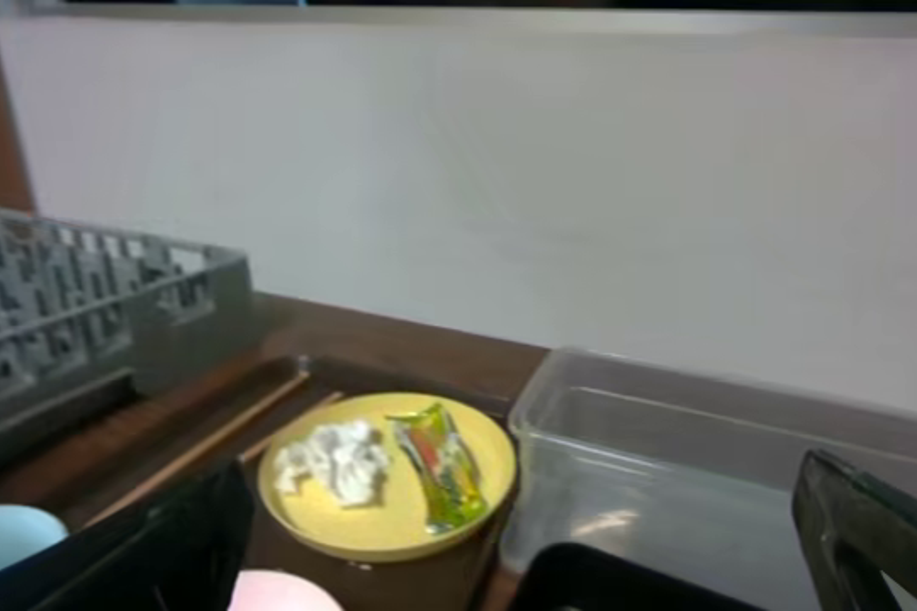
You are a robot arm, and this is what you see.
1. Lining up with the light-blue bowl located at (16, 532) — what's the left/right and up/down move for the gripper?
27.3 centimetres to the left; 16.8 centimetres down.
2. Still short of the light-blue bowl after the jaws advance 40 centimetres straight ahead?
No.
